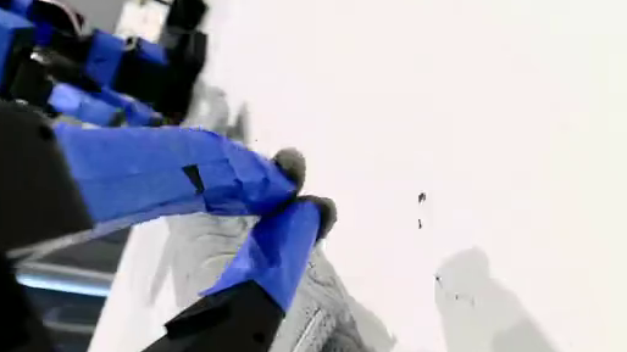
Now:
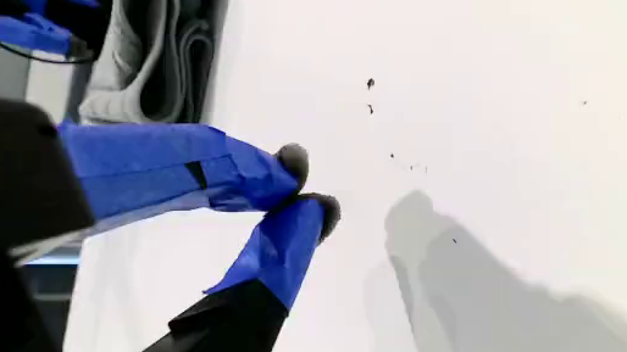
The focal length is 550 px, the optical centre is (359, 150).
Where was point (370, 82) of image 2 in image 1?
[421, 196]
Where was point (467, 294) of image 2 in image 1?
out of view
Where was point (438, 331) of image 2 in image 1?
out of view
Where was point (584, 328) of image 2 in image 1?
out of view
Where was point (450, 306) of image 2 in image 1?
out of view
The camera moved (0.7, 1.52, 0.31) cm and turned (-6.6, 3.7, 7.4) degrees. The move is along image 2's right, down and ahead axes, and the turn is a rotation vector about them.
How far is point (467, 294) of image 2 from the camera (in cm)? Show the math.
In image 1: out of view, so can't triangulate
Depth ~ 12.8 cm
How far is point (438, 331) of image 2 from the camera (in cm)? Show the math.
In image 1: out of view, so can't triangulate
Depth ~ 13.5 cm
